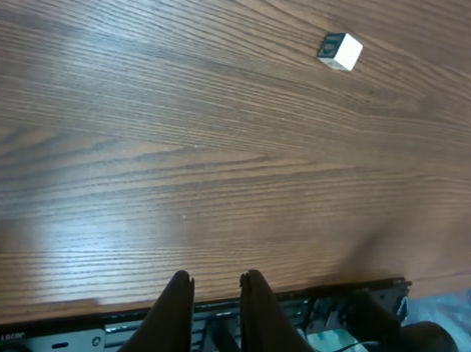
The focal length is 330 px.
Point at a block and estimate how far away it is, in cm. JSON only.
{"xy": [342, 48], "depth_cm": 34.7}
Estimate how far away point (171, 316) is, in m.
0.067
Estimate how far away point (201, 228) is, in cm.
38.7
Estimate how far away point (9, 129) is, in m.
0.273
